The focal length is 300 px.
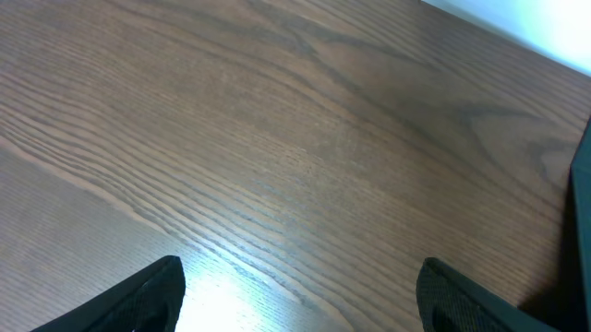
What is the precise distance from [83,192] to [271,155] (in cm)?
21.0

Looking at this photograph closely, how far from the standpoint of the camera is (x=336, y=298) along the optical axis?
310 millimetres

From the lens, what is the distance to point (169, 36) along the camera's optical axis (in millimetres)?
337

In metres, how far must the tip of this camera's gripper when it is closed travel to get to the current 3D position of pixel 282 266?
0.230

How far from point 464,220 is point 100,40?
449 millimetres

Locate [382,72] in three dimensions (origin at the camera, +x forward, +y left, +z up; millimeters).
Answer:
(328, -93, 104)

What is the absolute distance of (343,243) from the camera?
1.031 feet

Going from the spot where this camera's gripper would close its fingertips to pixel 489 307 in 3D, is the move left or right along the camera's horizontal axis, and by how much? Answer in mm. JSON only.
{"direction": "right", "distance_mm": 42}

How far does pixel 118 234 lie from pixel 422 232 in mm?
324

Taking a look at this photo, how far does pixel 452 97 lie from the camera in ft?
1.064

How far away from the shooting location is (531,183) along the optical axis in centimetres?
31.5

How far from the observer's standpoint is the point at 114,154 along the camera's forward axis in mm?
327

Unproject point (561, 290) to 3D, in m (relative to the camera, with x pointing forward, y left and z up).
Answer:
(0.305, -0.271, -0.128)

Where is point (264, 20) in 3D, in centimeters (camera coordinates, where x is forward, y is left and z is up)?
(33.6, 3.7, 16.4)

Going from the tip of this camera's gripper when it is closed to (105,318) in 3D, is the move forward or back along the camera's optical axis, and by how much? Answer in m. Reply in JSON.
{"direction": "back", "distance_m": 0.035}

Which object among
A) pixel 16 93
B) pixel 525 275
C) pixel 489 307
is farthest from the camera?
pixel 16 93

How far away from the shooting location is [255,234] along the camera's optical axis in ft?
1.040

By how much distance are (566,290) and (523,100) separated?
0.203 meters

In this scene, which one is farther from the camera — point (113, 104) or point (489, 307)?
point (113, 104)

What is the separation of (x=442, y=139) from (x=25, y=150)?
0.459 meters

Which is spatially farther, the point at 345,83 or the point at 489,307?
the point at 345,83

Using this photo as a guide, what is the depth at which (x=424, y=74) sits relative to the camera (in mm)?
327

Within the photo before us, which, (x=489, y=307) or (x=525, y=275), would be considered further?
(x=525, y=275)

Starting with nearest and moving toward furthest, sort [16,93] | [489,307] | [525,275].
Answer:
[489,307] → [525,275] → [16,93]

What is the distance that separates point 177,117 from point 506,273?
386 millimetres

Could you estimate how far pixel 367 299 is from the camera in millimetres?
309

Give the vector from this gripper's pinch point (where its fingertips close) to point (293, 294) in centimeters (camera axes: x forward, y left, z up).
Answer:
(21.6, 0.4, -9.9)
